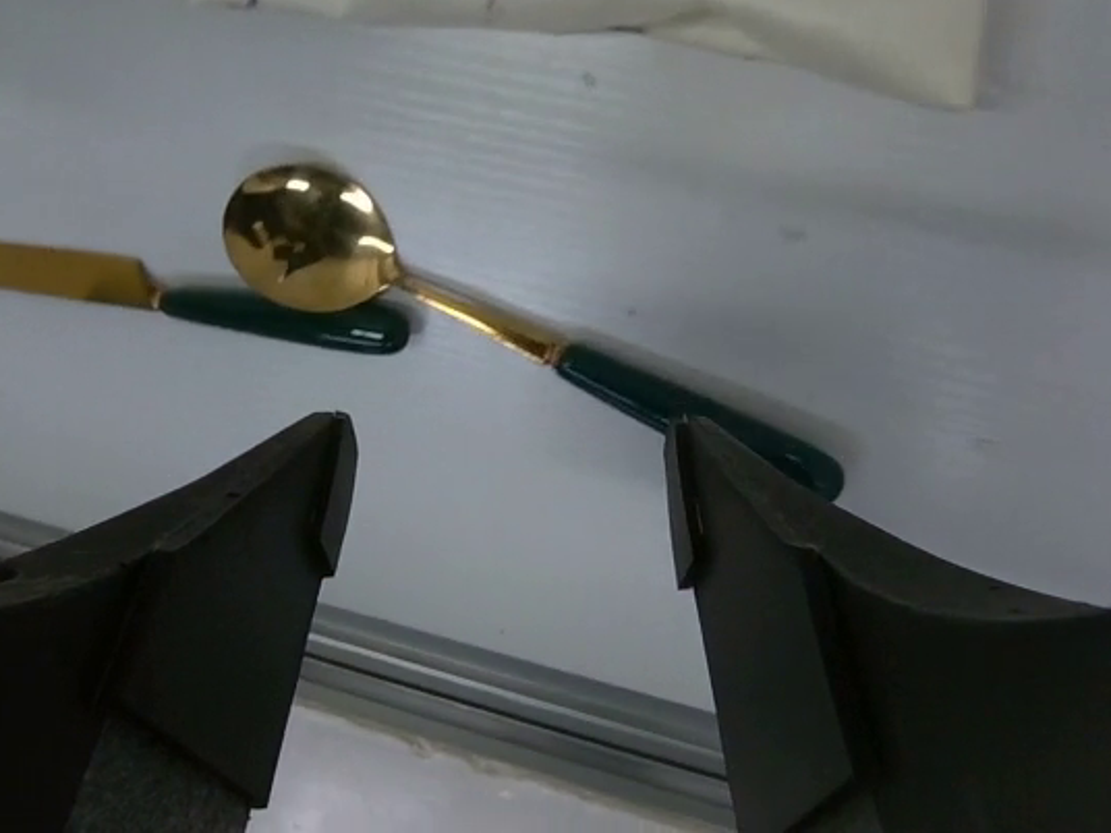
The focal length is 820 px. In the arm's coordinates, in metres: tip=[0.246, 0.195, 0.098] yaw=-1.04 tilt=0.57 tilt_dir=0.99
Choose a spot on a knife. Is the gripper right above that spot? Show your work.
Knife: pixel (75, 274)
Where the gripper would land: (600, 295)
Gap right in the picture ≈ -0.171 m
Gap up in the picture ≈ -0.006 m (measured parallel to the ground, though from here the point appears above the landing spot)
Picture right, in the arm's axes = (cos(yaw), sin(yaw)) = (cos(-1.04), sin(-1.04)) = (0.506, -0.862)
Picture up, in the arm's axes = (-sin(yaw), cos(yaw)) = (0.862, 0.506)
Move = gap right * picture right + gap up * picture up = -0.171 * (0.506, -0.862) + (-0.006) * (0.862, 0.506) = (-0.092, 0.144) m
Target = tip + move = (0.246, 0.195) + (-0.092, 0.144) = (0.154, 0.339) m
Length of the move = sqrt((-0.092)^2 + 0.144^2) = 0.171 m
Lined up (within 0.02 m)? 0.171 >= 0.02, so no
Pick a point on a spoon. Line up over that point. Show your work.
Spoon: pixel (309, 243)
Where the gripper would land: (600, 295)
Gap right in the picture ≈ -0.082 m
Gap up in the picture ≈ 0.011 m
Picture right, in the arm's axes = (cos(yaw), sin(yaw)) = (cos(-1.04), sin(-1.04)) = (0.506, -0.862)
Picture up, in the arm's axes = (-sin(yaw), cos(yaw)) = (0.862, 0.506)
Move = gap right * picture right + gap up * picture up = -0.082 * (0.506, -0.862) + 0.011 * (0.862, 0.506) = (-0.032, 0.076) m
Target = tip + move = (0.246, 0.195) + (-0.032, 0.076) = (0.214, 0.271) m
Length of the move = sqrt((-0.032)^2 + 0.076^2) = 0.082 m
Lined up before moving (within 0.02 m)? 0.082 >= 0.02, so no
